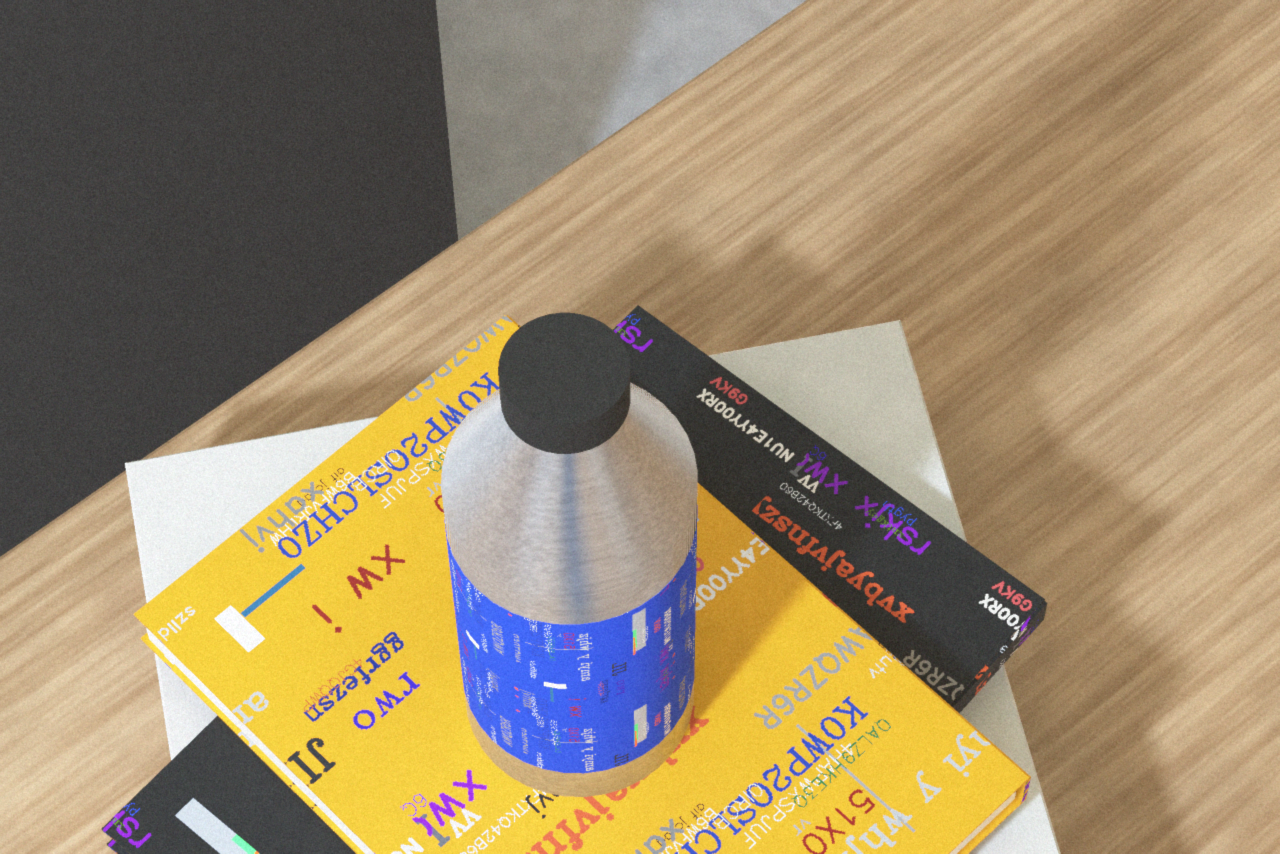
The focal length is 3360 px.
I want to know how far the spot at column 123, row 252 is from the camera. Report lengths in cm. Answer in JSON.
=> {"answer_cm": 161.7}
Camera distance of the bottle at column 573, row 563? Report lengths in cm. Answer in JSON.
=> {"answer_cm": 78.5}
What depth would a depth sensor at the camera report for the book at column 398, row 746? Report lengths in cm. Answer in JSON.
=> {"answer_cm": 89.6}
How far are the spot at column 123, row 252 and the book at column 398, row 746 from each other? Report lengths in cm. Answer in JSON.
=> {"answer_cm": 76.3}
In this picture, how far from the camera is the spot at column 240, row 673? Report lengths in cm. Answer in JSON.
=> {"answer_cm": 90.8}
In this picture, how far from the camera is the spot at column 833, row 843? Report lengths in cm. Answer in JSON.
=> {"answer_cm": 88.1}
Estimate how far from the lens the spot at column 182, row 622 is. Report lengths in cm. Answer in JSON.
=> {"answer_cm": 91.6}
How long would a straight line from the bottle at column 573, row 563 to the spot at column 376, row 273 be? Report lengths in cm. Answer in JSON.
=> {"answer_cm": 102.6}
